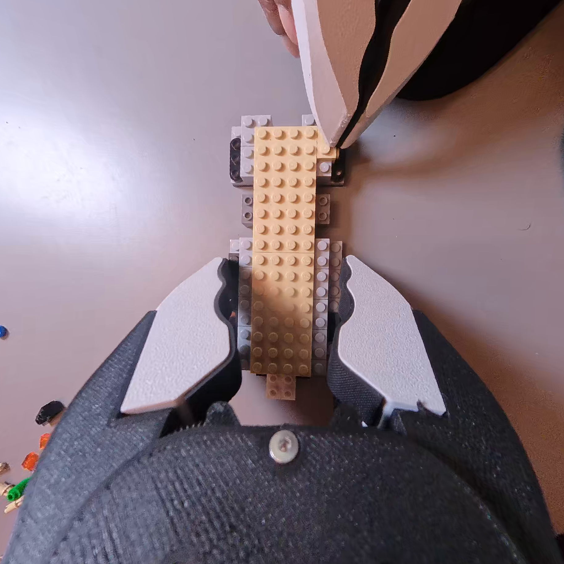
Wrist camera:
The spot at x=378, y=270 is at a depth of 14.3cm.
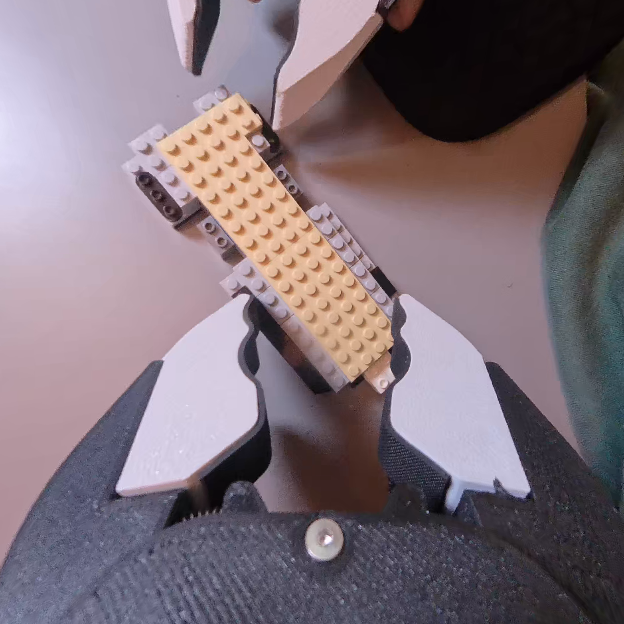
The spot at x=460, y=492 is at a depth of 5.9cm.
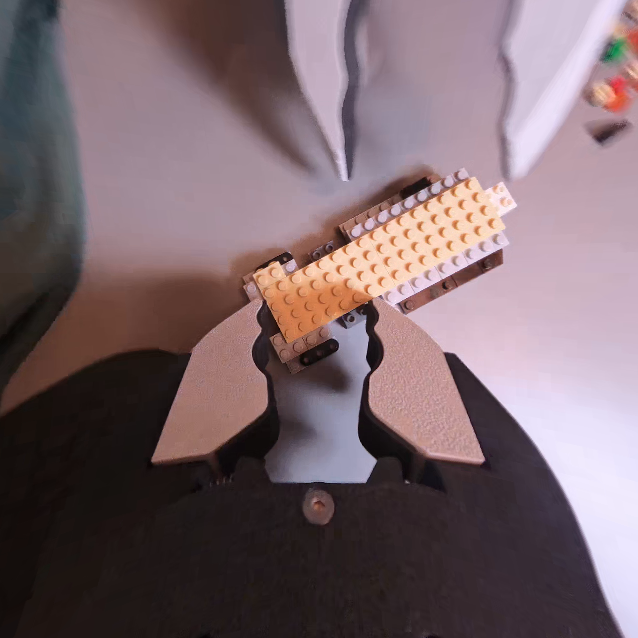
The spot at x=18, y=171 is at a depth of 15.0cm.
